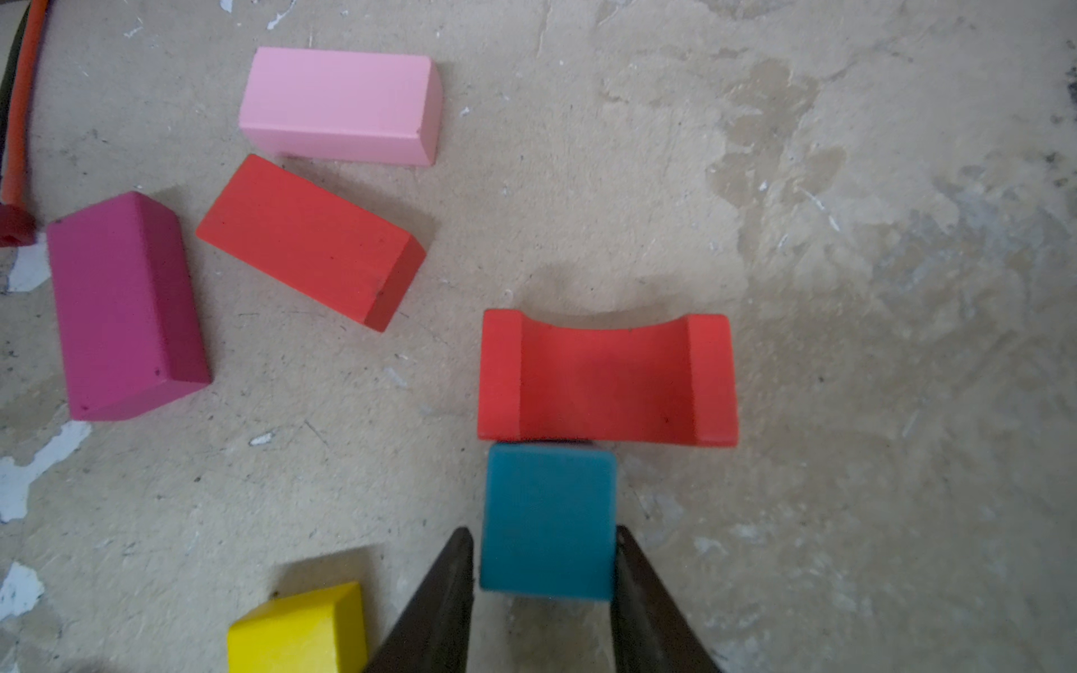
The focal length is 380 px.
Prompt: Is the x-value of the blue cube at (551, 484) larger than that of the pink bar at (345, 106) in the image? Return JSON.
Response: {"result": "yes"}

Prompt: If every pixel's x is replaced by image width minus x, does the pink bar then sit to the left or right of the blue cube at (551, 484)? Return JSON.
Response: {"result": "right"}

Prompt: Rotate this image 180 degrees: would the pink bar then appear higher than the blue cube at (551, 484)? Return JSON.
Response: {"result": "no"}

